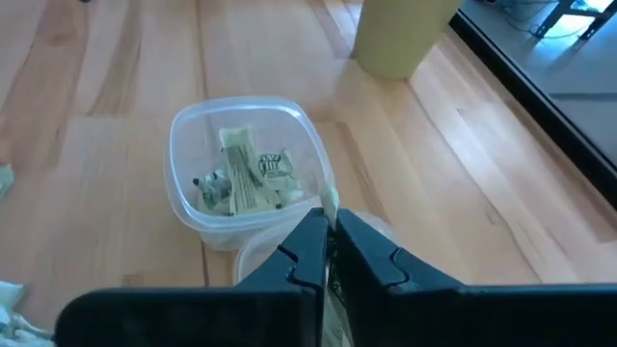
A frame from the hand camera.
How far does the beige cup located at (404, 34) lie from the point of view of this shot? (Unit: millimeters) 298 millimeters
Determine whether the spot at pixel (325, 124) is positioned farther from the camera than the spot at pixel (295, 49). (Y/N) N
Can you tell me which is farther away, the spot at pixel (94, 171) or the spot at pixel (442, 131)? The spot at pixel (442, 131)
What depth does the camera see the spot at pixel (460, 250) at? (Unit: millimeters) 227 millimeters
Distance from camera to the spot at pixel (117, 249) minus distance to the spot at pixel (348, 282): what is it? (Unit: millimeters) 94 millimeters
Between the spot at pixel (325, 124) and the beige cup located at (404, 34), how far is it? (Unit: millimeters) 119 millimeters
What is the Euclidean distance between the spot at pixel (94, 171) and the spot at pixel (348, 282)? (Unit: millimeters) 198 millimeters
